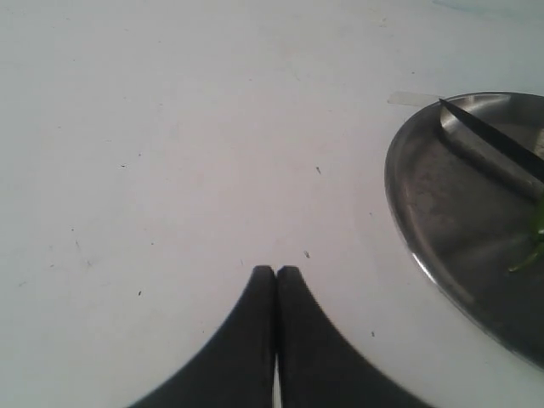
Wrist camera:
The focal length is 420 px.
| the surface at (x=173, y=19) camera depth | 0.451 m |
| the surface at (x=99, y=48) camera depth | 0.402 m |
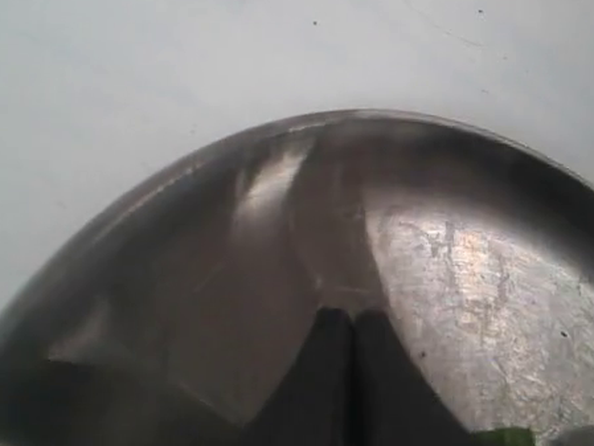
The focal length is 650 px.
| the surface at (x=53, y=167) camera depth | 0.136 m |
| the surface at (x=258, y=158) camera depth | 0.155 m |
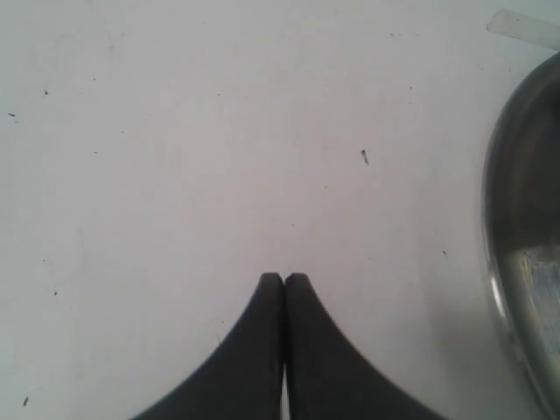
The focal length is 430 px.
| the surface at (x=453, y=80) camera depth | 0.228 m |
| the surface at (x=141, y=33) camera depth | 0.210 m |
